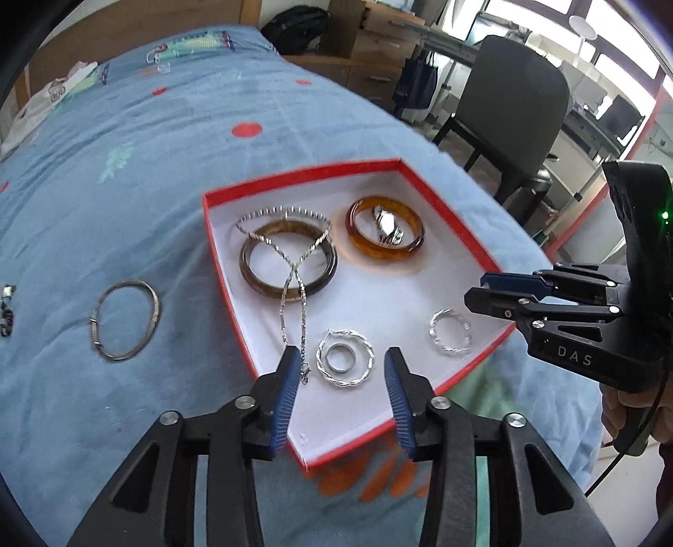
Q1. Now determine: the white floor at (379, 303) or the dark chair at (509, 101), which is farther from the camera?
A1. the dark chair

Q2. I'm wondering how far the white floor at (379, 303) is from the surface at (229, 179). Give it in inches.
A2. 7.7 inches

Q3. Looking at this photo, what's the depth of the surface at (389, 338) (inches)?
A3. 7.4 inches

